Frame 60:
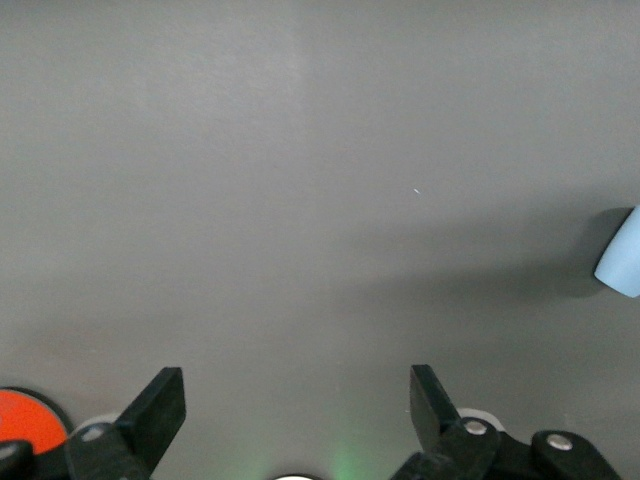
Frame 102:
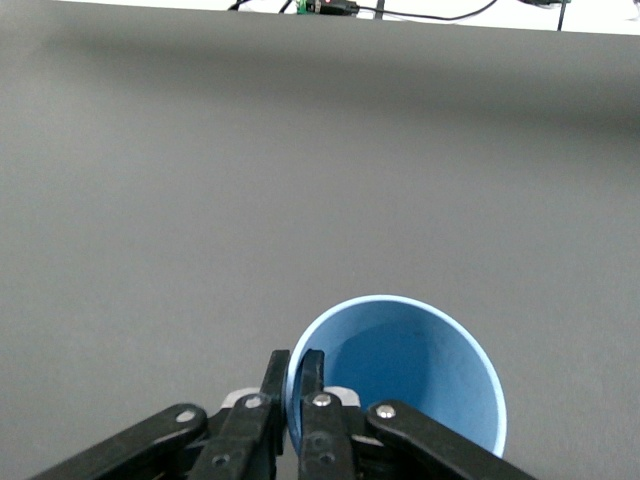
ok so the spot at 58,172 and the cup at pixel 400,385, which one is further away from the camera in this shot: the spot at 58,172
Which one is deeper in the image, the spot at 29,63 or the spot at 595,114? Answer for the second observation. the spot at 29,63
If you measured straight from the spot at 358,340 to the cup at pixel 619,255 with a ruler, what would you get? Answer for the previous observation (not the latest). 36.8 cm
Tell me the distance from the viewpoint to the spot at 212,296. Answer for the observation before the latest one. 57.1 cm
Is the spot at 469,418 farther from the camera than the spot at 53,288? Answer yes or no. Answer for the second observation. no
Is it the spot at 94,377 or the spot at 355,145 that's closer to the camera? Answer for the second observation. the spot at 94,377
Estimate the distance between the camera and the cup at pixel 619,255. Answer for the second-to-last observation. 50.3 cm
